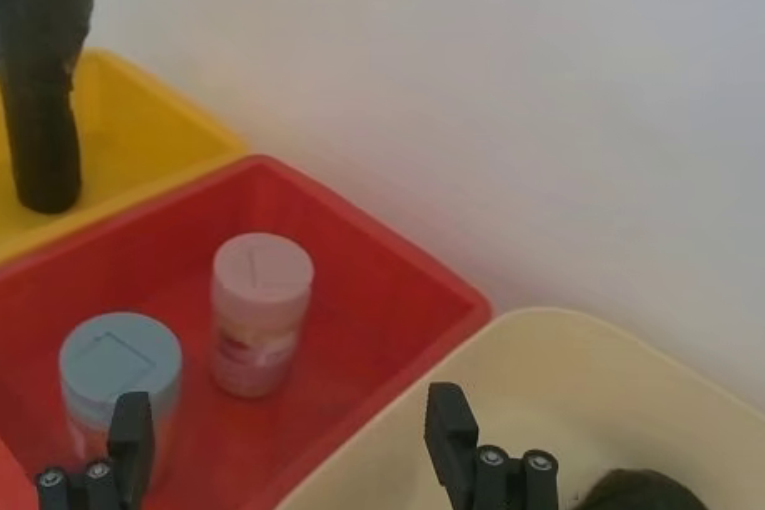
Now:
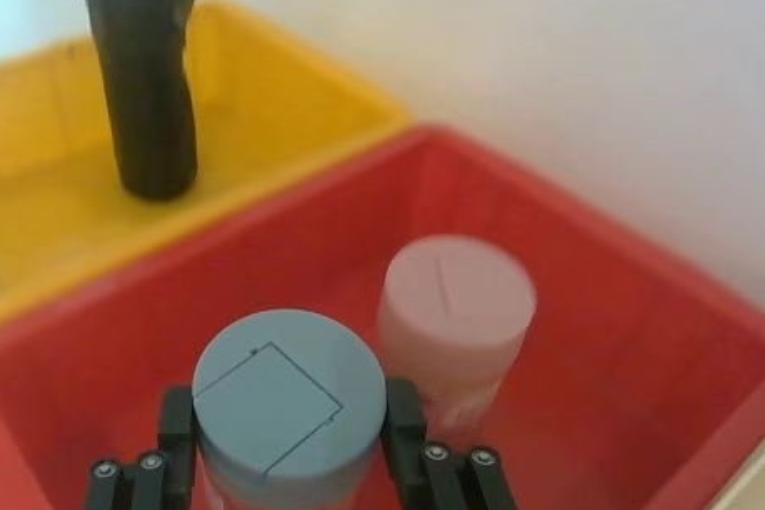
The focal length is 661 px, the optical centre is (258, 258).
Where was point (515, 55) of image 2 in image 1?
[324, 105]
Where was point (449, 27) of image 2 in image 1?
[278, 81]
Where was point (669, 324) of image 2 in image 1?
[412, 294]
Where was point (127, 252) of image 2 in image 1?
[27, 244]
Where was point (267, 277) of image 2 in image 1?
[135, 267]
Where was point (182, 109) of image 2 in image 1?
[69, 138]
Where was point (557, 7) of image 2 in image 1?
[349, 72]
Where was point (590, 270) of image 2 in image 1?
[365, 259]
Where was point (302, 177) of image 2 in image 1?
[161, 192]
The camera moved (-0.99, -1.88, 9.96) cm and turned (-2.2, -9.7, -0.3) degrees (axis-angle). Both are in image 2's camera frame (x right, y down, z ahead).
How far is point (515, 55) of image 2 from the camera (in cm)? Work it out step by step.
Match in image 1: (324, 105)
Lens distortion: small
Corrected for the turn = (324, 105) rotated by (2.2, 9.7, 0.3) degrees = (442, 73)
Parallax in x = 442 - 515 = -73 px
Pixels from centre = 442 - 258 = 184 px
Depth = (focal length * move right - pixels from centre * move ahead) / parallax = (661 * (-0.99) - 184 * 9.96) / (-73) = (-654.39 - 1832.64) / (-73) = -2487.03 / (-73) = 34.1 cm
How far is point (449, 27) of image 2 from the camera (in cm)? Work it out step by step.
Match in image 1: (278, 81)
Lens distortion: small
Corrected for the turn = (278, 81) rotated by (2.2, 9.7, 0.3) degrees = (394, 50)
Parallax in x = 394 - 449 = -55 px
Pixels from centre = 394 - 258 = 136 px
Depth = (focal length * move right - pixels from centre * move ahead) / parallax = (661 * (-0.99) - 136 * 9.96) / (-55) = (-654.39 - 1354.56) / (-55) = -2008.95 / (-55) = 36.5 cm
